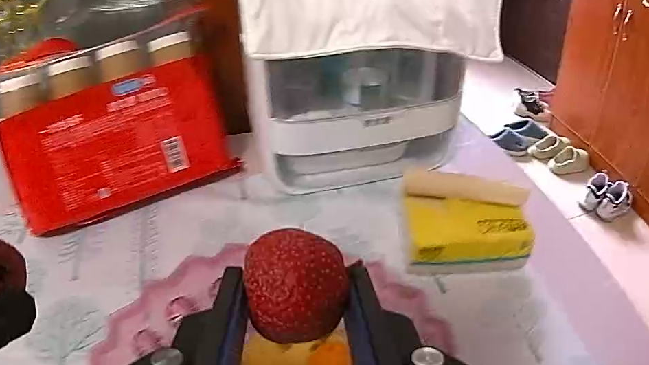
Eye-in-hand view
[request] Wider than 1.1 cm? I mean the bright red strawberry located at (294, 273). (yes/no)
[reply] Yes
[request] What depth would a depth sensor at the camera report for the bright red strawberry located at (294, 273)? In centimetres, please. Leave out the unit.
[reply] 10.8
